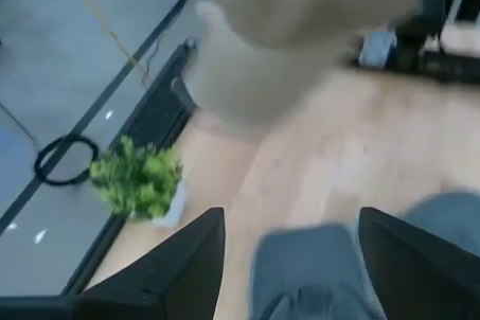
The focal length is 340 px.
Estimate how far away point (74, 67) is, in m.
2.254
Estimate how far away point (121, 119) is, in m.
1.918
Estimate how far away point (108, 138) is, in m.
1.853
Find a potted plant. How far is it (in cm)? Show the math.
Pixel: (138, 177)
Edge pixels: (89, 167), (176, 189)
Span in the image = sqrt((176 - 89)**2 + (189 - 167)**2) = 90 px
Physical span ~ 11.5 cm
Depth = focal length * physical span / span in the image = 340 * 11.5 / 90 = 43.4 cm
